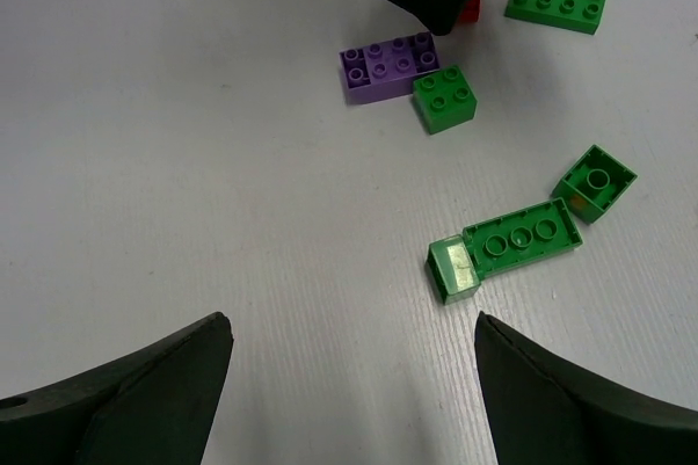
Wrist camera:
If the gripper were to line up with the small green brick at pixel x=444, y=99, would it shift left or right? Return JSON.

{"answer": "right"}

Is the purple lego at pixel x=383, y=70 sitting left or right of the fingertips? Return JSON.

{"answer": "right"}

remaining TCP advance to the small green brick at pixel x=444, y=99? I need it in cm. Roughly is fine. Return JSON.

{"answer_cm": 19}

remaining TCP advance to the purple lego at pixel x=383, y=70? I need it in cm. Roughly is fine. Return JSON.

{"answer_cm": 21}

